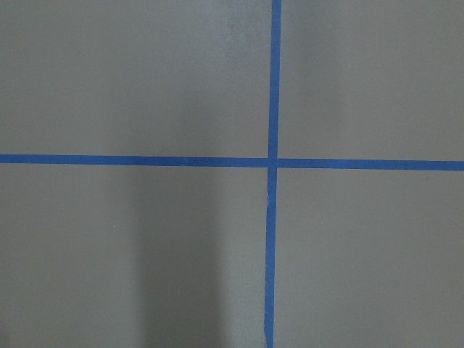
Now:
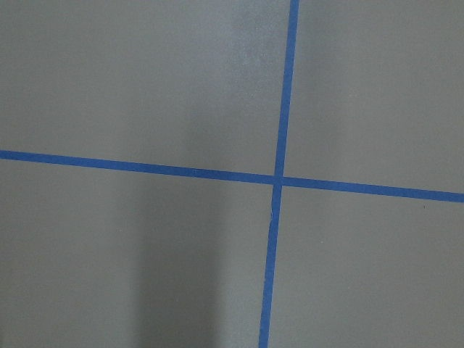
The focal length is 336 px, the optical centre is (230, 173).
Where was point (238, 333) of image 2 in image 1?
[242, 319]
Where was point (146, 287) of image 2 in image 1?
[146, 281]
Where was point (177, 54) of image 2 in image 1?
[156, 36]
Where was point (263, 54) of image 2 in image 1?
[247, 28]
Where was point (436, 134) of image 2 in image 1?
[438, 100]
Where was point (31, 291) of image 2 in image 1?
[32, 293]
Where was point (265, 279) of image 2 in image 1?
[266, 264]
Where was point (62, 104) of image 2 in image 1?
[41, 100]
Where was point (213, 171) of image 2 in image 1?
[204, 158]
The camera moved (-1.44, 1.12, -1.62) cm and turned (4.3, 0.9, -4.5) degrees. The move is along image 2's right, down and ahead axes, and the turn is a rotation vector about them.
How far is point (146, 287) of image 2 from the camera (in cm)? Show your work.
Same point in image 1: (146, 281)
Lens distortion: small
With the camera's turn undone = (146, 281) rotated by (-4.3, -0.9, 4.5) degrees = (129, 303)
Disparity in x = 129 - 146 = -17 px
Pixels from centre = 129 - 230 = -101 px
Depth = (focal length * move right - pixels from centre * move ahead) / disparity = (336 * (-1.44) - (-101) * (-1.62)) / (-17) = (-483.84 - 163.62) / (-17) = -647.46 / (-17) = 38.1 cm
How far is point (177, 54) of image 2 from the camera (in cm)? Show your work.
Same point in image 1: (156, 36)
Lens distortion: small
With the camera's turn undone = (156, 36) rotated by (-4.3, -0.9, 4.5) degrees = (162, 59)
Disparity in x = 162 - 177 = -15 px
Pixels from centre = 162 - 230 = -68 px
Depth = (focal length * move right - pixels from centre * move ahead) / disparity = (336 * (-1.44) - (-68) * (-1.62)) / (-15) = (-483.84 - 110.16) / (-15) = -594 / (-15) = 39.6 cm
